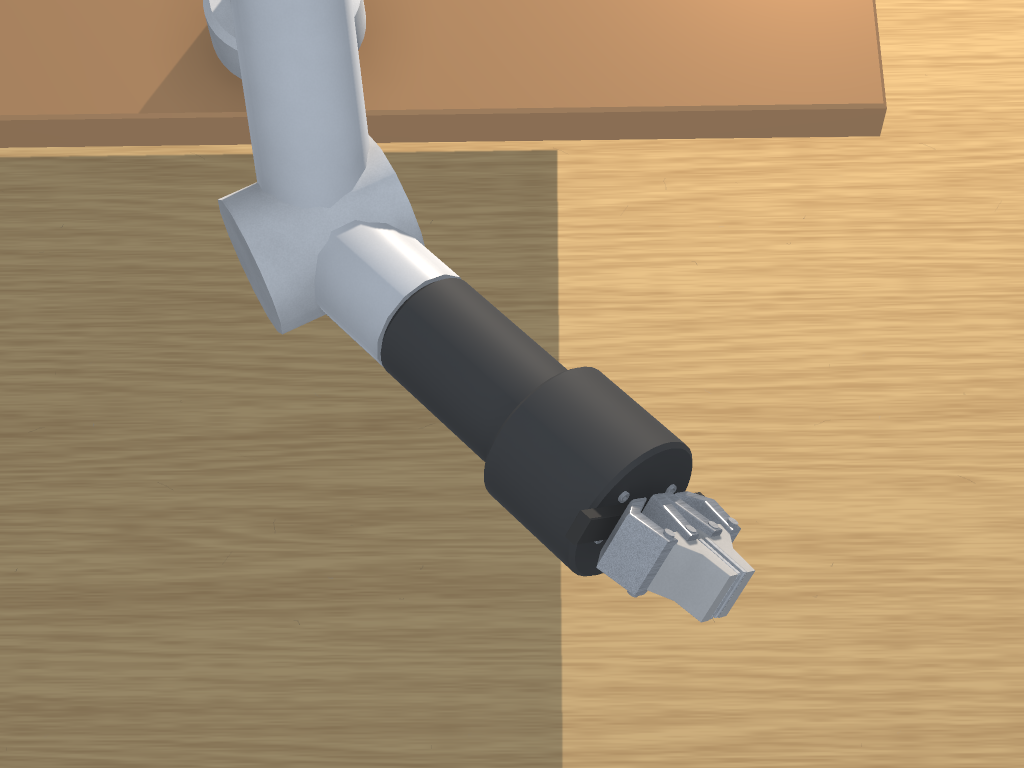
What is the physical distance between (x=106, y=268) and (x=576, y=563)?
1.15m

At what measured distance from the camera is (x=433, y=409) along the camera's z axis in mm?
788

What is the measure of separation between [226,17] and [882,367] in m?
0.88

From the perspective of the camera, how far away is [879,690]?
5.202 ft

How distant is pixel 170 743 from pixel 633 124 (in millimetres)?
780

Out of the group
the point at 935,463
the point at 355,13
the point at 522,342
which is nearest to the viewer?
the point at 522,342

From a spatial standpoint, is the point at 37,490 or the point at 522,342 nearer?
the point at 522,342

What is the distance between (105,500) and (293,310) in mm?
912

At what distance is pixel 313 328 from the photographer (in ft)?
5.78

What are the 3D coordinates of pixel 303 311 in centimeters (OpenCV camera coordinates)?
(-9.1, -3.2, 82.8)

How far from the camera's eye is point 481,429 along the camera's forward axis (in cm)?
76.6

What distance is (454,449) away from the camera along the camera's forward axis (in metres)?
1.70

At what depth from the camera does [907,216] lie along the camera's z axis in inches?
70.89

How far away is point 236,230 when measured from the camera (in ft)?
2.71

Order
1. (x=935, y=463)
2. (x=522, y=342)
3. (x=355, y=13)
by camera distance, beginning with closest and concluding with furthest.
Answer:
1. (x=522, y=342)
2. (x=355, y=13)
3. (x=935, y=463)

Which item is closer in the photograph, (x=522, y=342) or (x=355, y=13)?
(x=522, y=342)

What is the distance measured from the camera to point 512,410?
757 millimetres

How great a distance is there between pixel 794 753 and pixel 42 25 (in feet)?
2.83

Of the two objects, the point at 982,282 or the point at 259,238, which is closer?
the point at 259,238

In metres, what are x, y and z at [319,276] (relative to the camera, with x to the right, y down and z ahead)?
(-0.083, -0.046, 0.816)

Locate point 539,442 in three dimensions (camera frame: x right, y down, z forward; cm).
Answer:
(1.1, 2.3, 73.9)

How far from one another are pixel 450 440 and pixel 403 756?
29.2 centimetres

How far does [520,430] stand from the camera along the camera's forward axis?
2.442 feet
